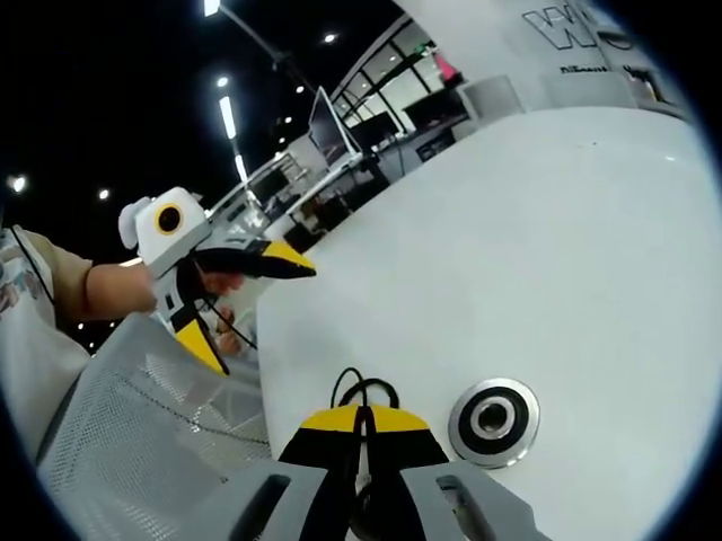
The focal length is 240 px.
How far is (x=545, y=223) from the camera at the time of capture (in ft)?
0.553

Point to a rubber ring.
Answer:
(363, 387)

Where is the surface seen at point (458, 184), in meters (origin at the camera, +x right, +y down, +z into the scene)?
(0.159, -0.172, 0.354)

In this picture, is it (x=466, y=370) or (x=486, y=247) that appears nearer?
(x=466, y=370)

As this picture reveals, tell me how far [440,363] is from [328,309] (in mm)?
162

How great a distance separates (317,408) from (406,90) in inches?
144.29

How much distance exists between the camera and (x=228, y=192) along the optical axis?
3793mm

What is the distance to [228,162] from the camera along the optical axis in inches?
121.50

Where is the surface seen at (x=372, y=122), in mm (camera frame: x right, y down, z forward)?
(88, -1633, 1968)

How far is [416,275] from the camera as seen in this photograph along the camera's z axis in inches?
8.97

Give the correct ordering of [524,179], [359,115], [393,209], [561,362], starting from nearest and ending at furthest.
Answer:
1. [561,362]
2. [524,179]
3. [393,209]
4. [359,115]

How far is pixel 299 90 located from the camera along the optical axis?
2496 millimetres

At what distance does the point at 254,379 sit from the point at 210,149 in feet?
11.771

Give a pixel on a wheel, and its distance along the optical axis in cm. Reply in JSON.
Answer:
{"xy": [494, 420], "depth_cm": 7.8}

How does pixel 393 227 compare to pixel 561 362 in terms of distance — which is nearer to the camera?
pixel 561 362

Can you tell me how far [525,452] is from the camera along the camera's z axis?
2.72 inches

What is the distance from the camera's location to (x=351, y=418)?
87mm

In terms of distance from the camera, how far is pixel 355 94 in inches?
114.95

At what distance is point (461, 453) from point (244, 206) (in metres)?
4.541
